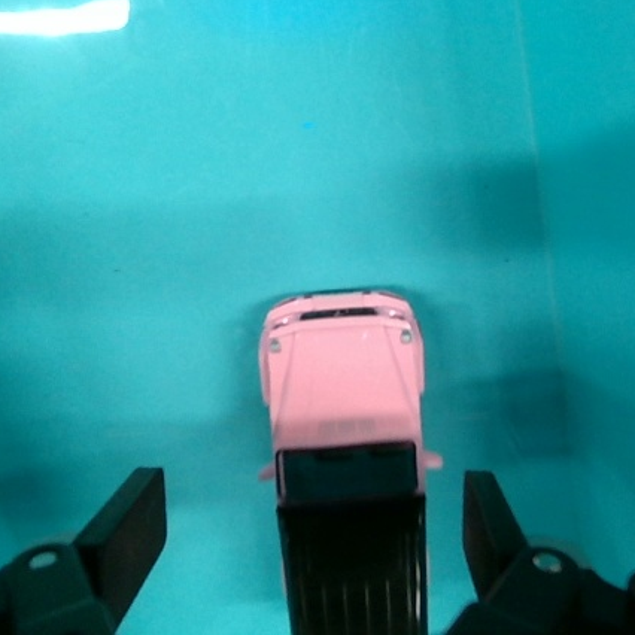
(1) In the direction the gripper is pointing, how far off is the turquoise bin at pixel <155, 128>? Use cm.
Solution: 3.0 centimeters
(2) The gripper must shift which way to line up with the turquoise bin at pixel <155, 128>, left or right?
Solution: left
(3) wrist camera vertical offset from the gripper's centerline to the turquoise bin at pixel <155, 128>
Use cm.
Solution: 10.5 centimeters up
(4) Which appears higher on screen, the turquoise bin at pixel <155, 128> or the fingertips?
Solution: the turquoise bin at pixel <155, 128>
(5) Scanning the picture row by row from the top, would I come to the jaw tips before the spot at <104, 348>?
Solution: no
